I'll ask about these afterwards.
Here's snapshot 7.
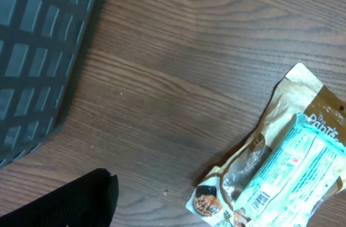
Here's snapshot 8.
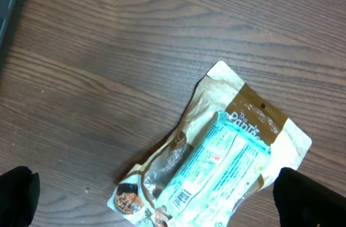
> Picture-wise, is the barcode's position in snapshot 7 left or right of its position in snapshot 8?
right
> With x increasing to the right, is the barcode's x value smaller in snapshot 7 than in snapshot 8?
no
